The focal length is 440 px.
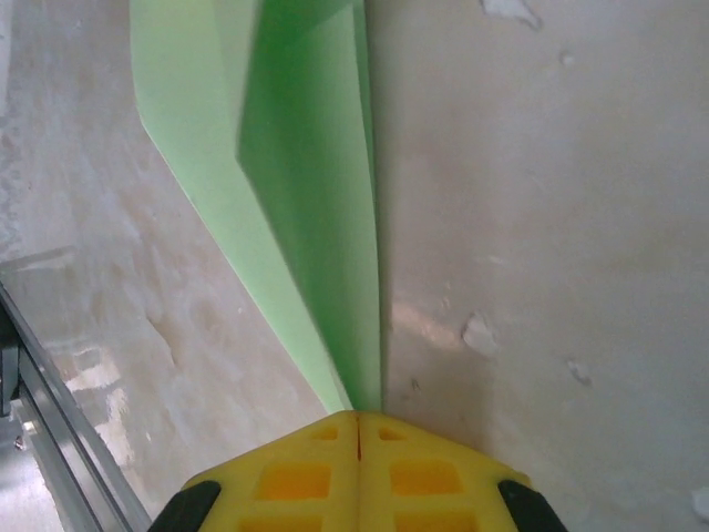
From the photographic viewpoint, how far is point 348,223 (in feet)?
0.298

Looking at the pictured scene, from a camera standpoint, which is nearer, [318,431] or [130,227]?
[318,431]

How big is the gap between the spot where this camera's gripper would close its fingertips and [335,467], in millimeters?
26

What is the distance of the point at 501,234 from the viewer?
0.072 meters

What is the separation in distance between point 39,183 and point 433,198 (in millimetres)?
236

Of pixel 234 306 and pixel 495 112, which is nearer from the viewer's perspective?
pixel 495 112

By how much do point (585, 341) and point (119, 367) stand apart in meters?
0.180

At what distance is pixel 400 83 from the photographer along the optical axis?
3.21 inches

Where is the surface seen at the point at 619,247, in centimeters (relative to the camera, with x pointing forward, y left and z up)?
(6.1, -3.8, 0.3)

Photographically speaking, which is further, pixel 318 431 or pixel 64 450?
pixel 64 450

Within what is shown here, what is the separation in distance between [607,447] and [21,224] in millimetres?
309

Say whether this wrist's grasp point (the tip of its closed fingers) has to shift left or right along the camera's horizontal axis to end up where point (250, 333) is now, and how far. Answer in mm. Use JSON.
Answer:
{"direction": "left", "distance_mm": 29}

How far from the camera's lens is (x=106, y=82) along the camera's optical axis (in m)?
0.163

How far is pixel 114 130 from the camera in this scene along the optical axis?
16.3 cm

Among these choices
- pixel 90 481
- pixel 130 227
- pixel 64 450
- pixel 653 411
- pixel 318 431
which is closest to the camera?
pixel 653 411

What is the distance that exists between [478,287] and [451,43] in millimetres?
42

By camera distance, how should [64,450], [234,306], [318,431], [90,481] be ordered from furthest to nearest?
[64,450], [90,481], [234,306], [318,431]

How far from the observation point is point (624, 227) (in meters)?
0.061

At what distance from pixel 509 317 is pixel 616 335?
0.052ft

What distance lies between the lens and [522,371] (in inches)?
2.84

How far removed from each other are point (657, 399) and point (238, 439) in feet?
0.355

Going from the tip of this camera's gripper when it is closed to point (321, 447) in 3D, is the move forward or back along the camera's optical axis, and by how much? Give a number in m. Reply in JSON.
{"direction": "back", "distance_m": 0.019}

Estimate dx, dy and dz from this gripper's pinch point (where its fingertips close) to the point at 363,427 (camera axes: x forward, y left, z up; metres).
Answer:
(-0.011, -0.001, 0.006)

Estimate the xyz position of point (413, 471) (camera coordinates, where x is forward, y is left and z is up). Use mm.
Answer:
(71, -10, -33)

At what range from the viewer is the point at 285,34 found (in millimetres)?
95

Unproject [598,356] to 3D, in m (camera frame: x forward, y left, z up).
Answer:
(0.064, -0.036, -0.013)

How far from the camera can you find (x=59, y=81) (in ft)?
0.638
